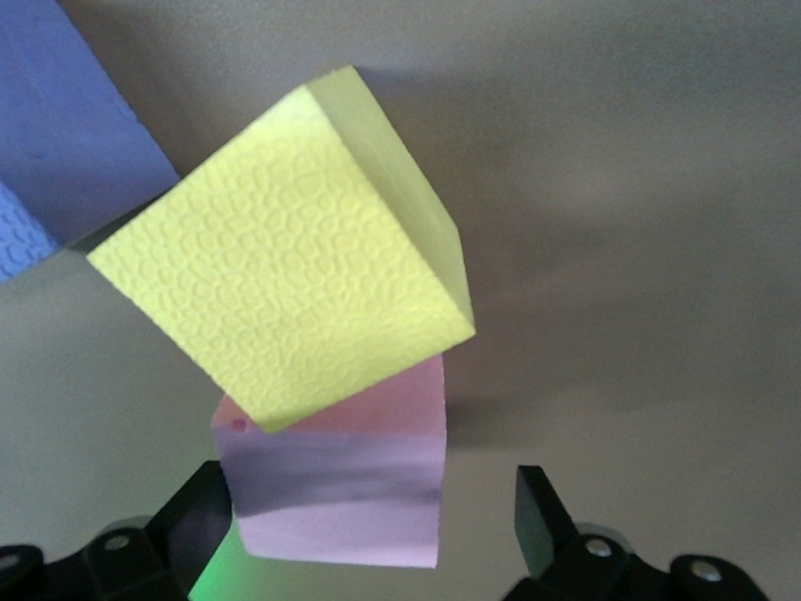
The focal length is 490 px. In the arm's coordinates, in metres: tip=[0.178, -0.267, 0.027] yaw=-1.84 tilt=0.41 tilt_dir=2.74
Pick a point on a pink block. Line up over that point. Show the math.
Pink block: at (339, 481)
Going straight down, the gripper lands at: (374, 489)
Error right in the image ≈ -0.006 m
Error up in the image ≈ 0.025 m
Image right, in the arm's axes = (cos(yaw), sin(yaw)) = (cos(-1.84), sin(-1.84)) = (-0.266, -0.964)
Image up, in the arm's axes = (-sin(yaw), cos(yaw)) = (0.964, -0.266)
Move = error right × image right + error up × image up = -0.006 × (-0.266, -0.964) + 0.025 × (0.964, -0.266) = (0.026, -0.001) m
New position = tip + move = (0.178, -0.267) + (0.026, -0.001) = (0.204, -0.268) m
Length of the move = √(0.026² + (-0.001)²) = 0.026 m
Lined up already (within 0.02 m)? 0.026 ≥ 0.02, so no
